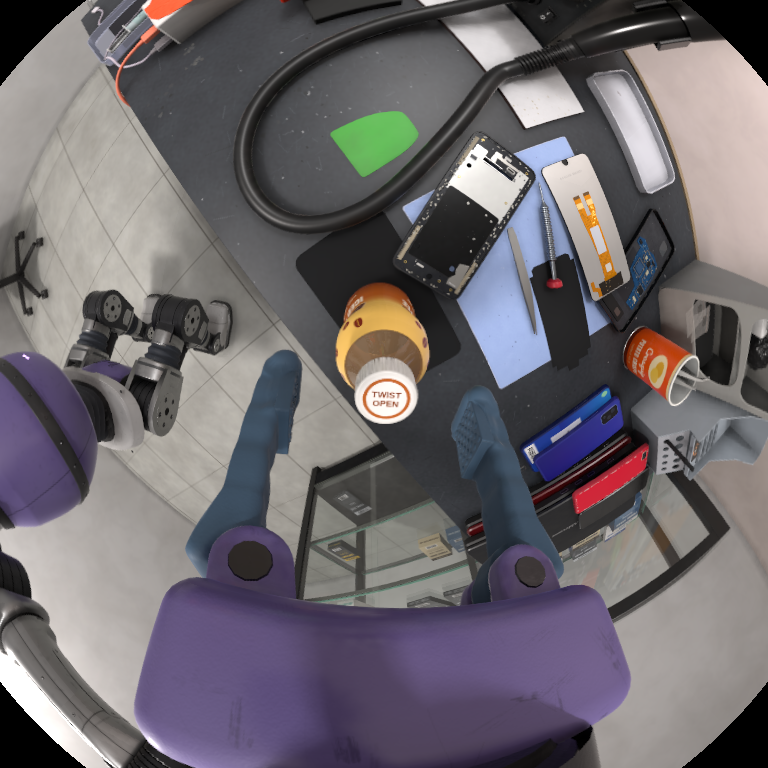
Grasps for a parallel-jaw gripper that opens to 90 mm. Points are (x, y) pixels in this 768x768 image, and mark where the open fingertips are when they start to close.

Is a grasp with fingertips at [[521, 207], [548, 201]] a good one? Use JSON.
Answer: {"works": false, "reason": "slips"}

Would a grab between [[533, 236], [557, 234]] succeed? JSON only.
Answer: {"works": true}

